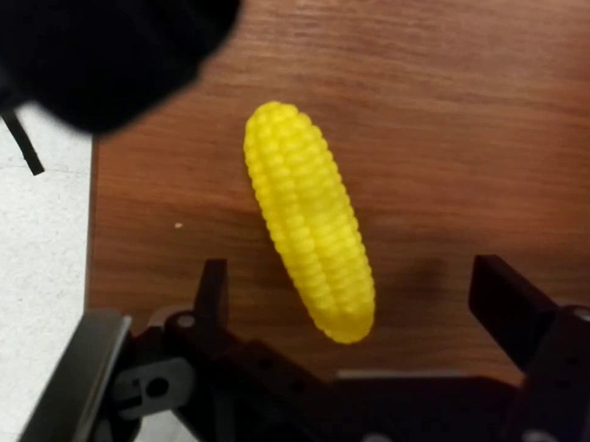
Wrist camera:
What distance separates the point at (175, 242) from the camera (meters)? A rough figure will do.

About 0.18 m.

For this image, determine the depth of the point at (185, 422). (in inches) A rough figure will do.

About 4 in.

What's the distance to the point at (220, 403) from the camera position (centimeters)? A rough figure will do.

About 9 cm.

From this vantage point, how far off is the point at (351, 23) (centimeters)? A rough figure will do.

About 17 cm.

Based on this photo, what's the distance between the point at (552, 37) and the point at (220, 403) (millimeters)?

About 170 mm.

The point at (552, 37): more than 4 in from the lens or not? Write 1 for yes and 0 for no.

1

